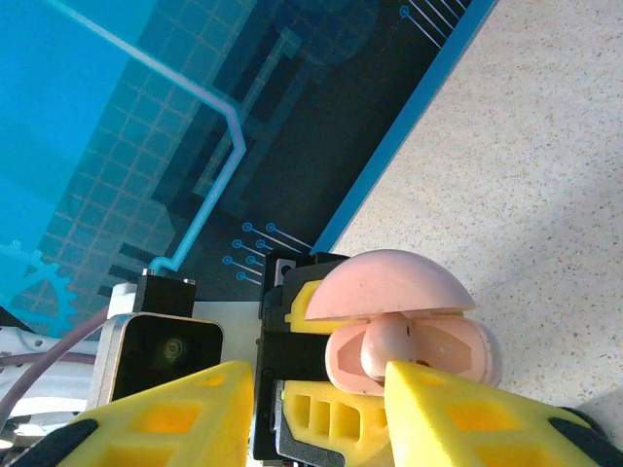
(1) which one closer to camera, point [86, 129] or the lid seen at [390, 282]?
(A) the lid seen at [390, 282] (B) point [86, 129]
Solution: A
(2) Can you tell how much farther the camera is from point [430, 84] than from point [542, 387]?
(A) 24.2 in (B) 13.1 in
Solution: B
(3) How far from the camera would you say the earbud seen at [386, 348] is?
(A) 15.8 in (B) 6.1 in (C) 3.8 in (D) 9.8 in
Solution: C
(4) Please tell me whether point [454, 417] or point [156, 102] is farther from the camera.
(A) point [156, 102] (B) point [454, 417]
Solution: A
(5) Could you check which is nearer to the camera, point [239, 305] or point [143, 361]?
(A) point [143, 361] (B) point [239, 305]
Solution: A
